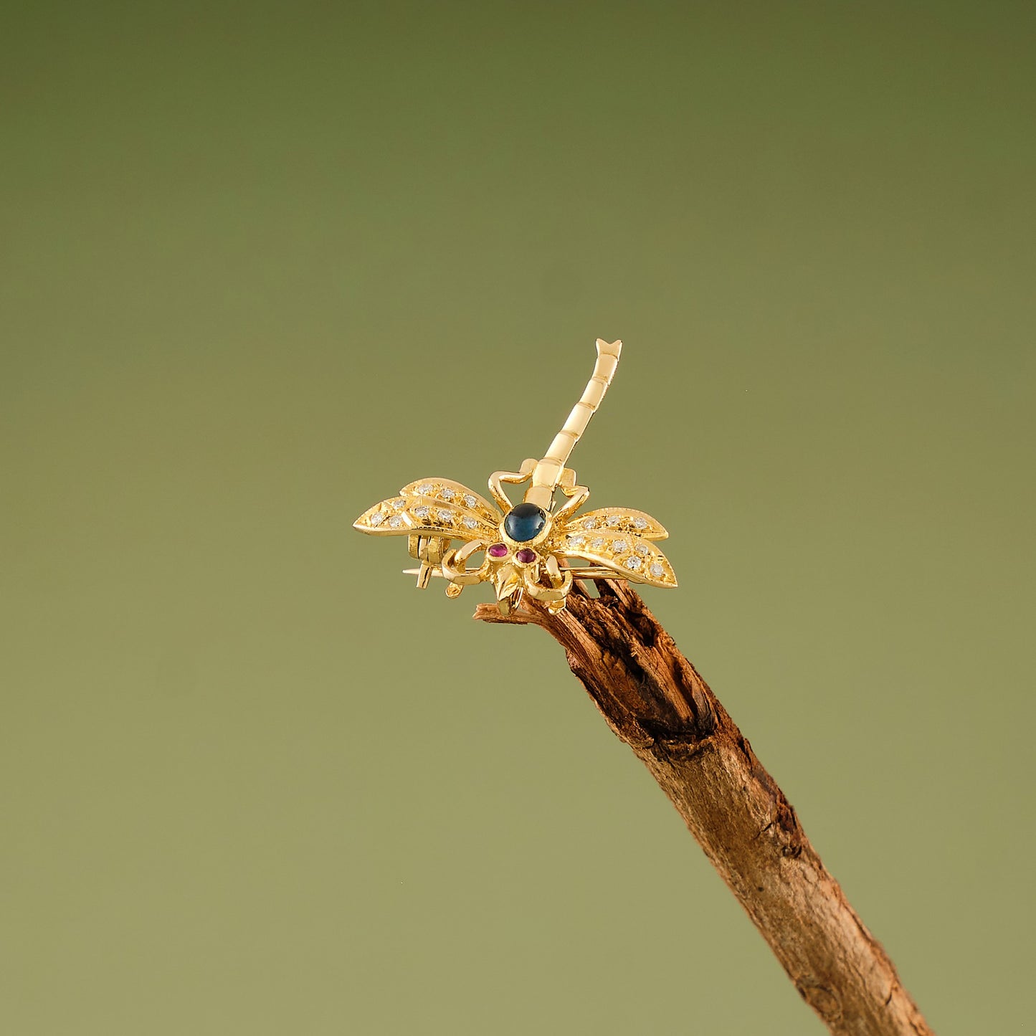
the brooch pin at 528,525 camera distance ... 17 cm
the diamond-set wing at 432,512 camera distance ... 17 cm
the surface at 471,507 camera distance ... 17 cm
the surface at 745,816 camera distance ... 17 cm
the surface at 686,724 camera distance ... 16 cm
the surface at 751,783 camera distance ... 17 cm
